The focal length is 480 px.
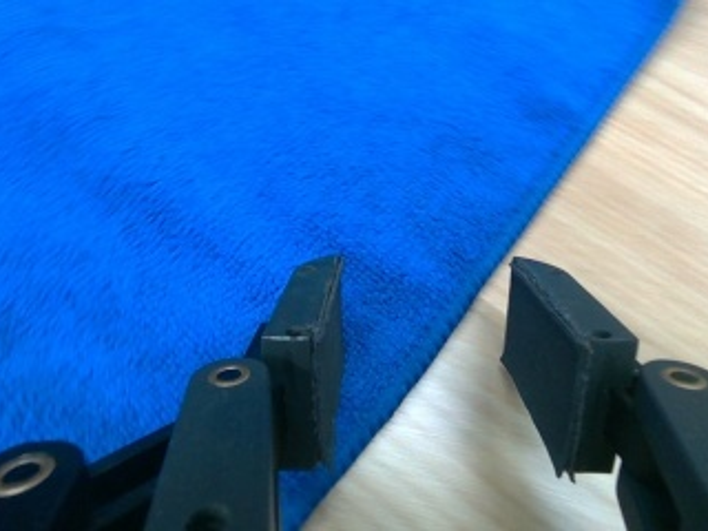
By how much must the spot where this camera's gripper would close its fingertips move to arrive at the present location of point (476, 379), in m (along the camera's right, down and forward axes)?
(0.012, 0.020, -0.003)

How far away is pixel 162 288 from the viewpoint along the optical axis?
10.1 centimetres

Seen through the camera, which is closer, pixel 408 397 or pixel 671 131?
pixel 408 397

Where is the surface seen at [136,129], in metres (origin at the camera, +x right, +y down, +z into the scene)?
(-0.059, -0.037, 0.134)

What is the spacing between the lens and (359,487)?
3.89 inches

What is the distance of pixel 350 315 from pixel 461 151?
0.056m

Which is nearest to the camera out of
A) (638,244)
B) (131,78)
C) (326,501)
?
(326,501)

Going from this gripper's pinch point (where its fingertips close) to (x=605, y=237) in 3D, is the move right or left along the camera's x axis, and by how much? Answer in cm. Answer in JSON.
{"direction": "right", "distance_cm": 5.1}

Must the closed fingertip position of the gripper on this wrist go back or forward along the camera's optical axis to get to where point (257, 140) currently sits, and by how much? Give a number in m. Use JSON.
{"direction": "forward", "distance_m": 0.018}

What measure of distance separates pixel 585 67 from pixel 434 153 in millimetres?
71

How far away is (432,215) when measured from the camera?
0.112m

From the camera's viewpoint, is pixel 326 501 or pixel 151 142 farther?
pixel 151 142

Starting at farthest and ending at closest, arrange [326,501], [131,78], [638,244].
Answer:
[131,78] → [638,244] → [326,501]

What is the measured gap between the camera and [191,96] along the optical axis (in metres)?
0.144

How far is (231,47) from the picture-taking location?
0.508 feet

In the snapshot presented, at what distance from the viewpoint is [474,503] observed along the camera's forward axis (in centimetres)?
9.7

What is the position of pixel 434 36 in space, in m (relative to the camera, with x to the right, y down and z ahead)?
(0.027, -0.076, 0.157)

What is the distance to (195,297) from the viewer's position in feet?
0.327

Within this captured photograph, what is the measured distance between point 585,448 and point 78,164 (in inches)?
4.92

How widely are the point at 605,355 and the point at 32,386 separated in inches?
4.53

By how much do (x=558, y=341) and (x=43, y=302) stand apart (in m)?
0.106

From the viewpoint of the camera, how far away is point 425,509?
9.7cm

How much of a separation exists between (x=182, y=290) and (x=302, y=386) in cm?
4.2

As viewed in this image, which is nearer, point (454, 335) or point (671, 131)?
point (454, 335)

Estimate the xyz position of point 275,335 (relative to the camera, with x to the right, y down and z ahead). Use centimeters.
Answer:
(-1.1, 1.0, 7.0)

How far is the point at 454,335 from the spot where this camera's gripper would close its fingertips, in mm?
13

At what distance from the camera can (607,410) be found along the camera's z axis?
6.6 cm
